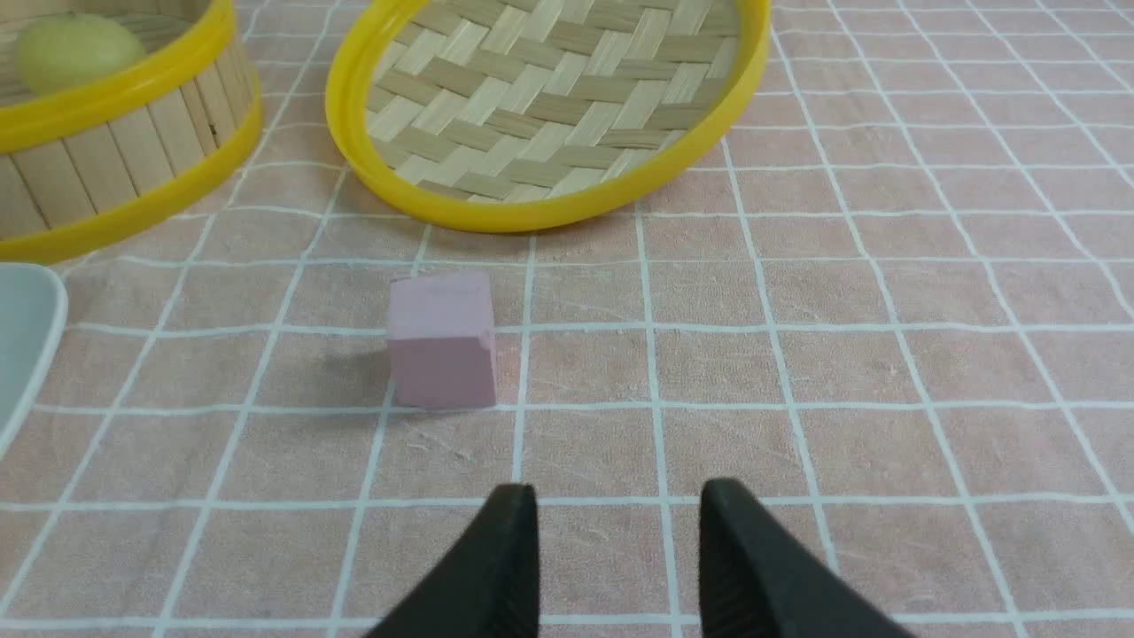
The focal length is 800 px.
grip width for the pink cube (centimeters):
3.5
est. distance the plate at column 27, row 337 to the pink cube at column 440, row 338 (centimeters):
16.1
